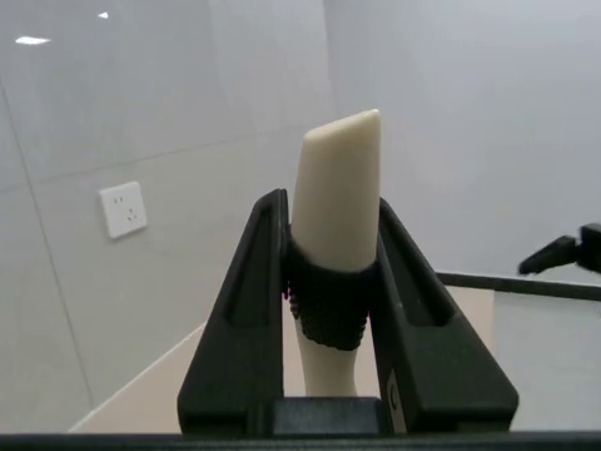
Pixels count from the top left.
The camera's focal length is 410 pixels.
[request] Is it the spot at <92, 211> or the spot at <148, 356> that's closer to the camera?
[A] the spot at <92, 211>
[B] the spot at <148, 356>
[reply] [A]
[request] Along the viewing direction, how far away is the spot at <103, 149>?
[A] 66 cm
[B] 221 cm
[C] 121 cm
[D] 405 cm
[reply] [A]
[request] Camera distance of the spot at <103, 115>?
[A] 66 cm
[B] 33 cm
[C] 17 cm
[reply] [A]
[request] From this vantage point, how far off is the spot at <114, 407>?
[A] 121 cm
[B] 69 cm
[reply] [B]
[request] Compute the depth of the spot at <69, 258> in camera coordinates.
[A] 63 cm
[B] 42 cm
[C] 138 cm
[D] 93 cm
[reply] [A]
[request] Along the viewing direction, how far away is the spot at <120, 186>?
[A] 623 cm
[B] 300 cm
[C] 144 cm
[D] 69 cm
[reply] [D]
